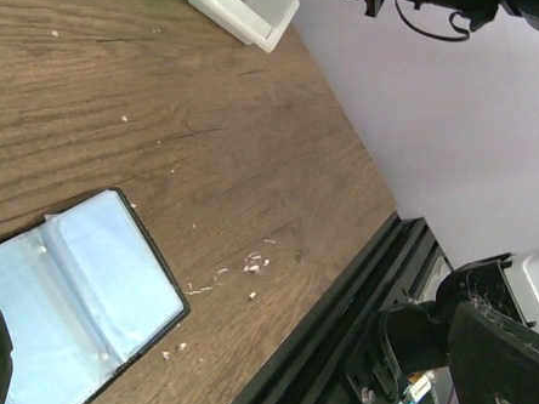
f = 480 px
gripper has to go left to reach the card holder at <83, 286>? -> Yes.
How far to go forward till I'm level with the card holder at <83, 286>? No need to be exact. Tell me briefly. -> Something like 152 mm.
